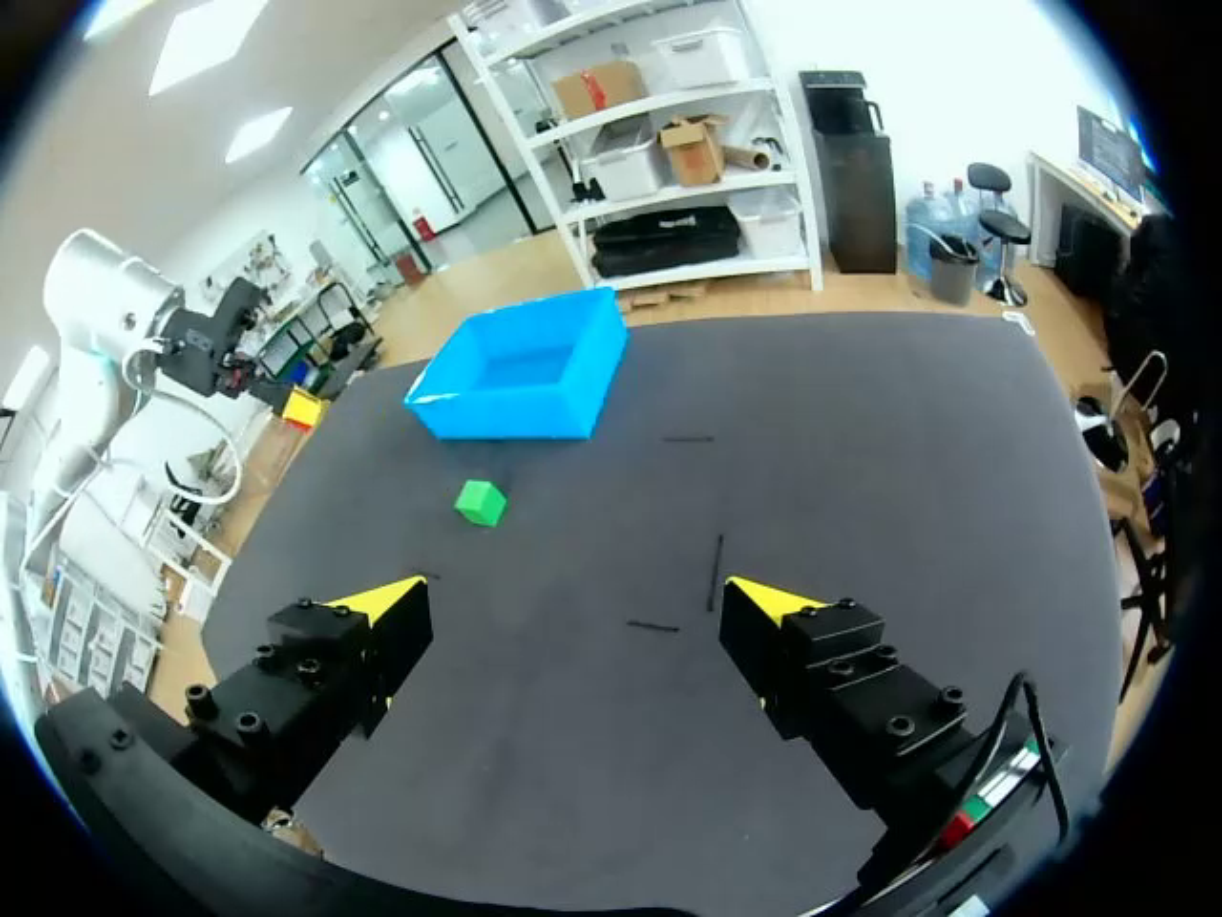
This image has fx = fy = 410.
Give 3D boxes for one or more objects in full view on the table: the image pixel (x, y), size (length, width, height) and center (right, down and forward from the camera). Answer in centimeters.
green cube: [480, 503], [3.5, 3.3, 2.7], [-11.8, 4.5, 36.0] cm

